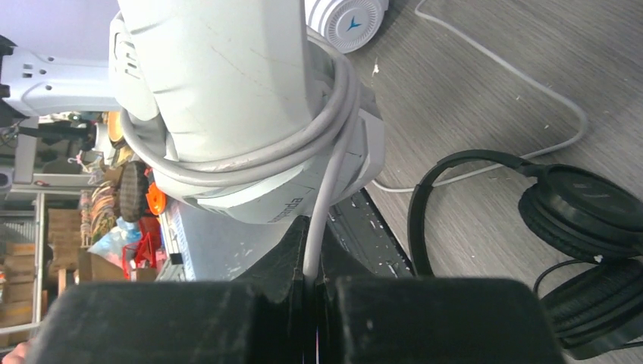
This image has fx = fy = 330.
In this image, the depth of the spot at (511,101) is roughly 28 centimeters.
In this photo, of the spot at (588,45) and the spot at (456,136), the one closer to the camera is the spot at (588,45).
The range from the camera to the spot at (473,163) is 30 centimeters.
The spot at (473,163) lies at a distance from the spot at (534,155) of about 5 centimeters.
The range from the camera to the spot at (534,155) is 26 centimeters.
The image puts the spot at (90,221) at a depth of 302 centimeters.
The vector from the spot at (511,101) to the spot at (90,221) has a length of 359 centimeters.
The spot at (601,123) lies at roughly 24 centimeters from the camera.
